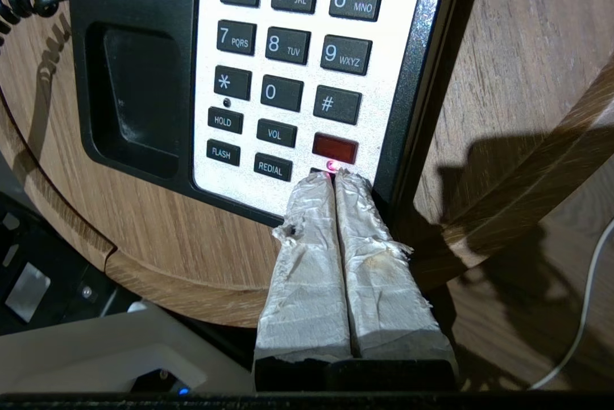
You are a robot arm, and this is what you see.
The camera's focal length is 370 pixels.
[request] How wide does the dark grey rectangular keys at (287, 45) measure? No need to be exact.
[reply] 0.01 m
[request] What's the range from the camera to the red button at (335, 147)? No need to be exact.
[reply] 0.12 m
